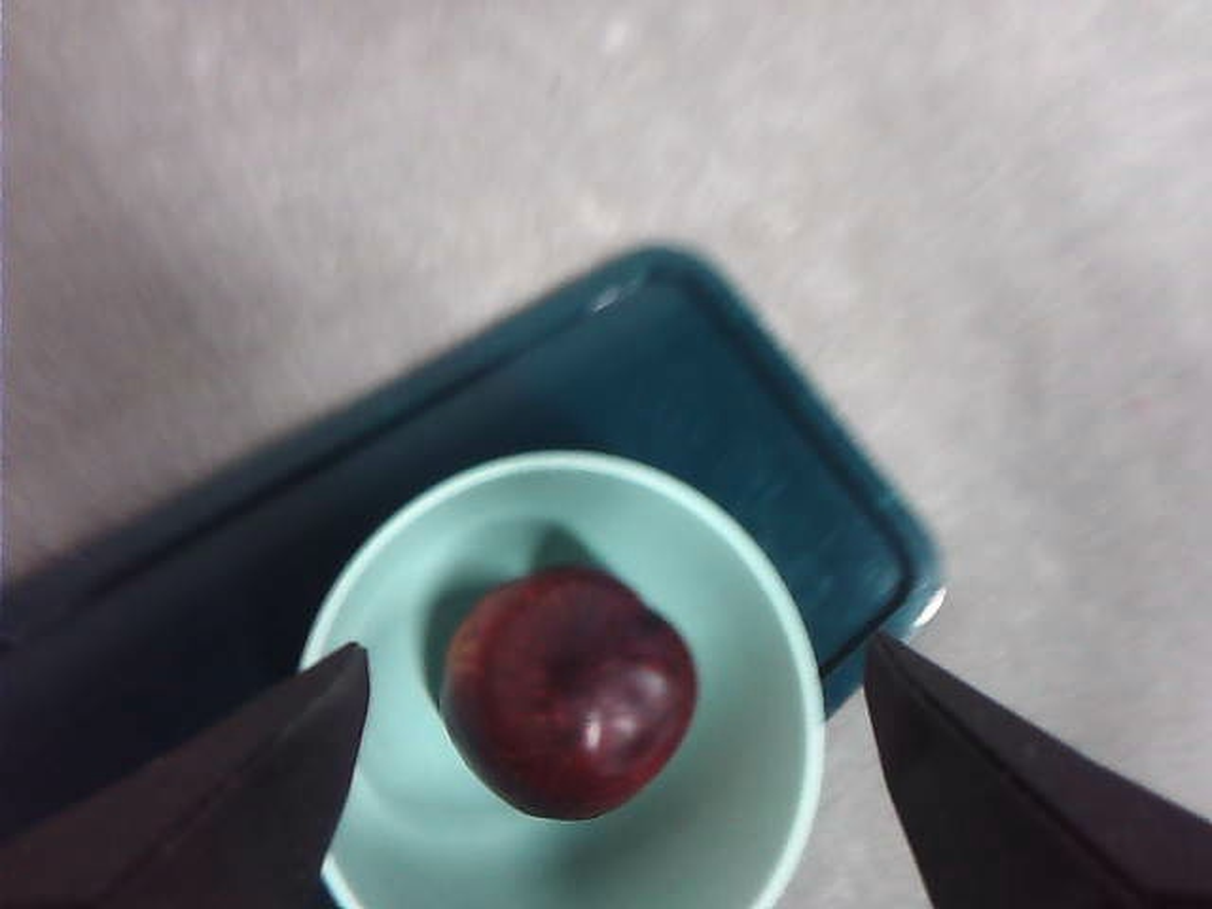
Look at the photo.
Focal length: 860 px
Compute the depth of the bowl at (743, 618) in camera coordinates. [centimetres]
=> about 22.7 cm
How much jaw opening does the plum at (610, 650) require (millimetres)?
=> about 59 mm
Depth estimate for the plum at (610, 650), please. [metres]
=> about 0.200 m
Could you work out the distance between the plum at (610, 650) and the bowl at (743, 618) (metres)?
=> about 0.044 m
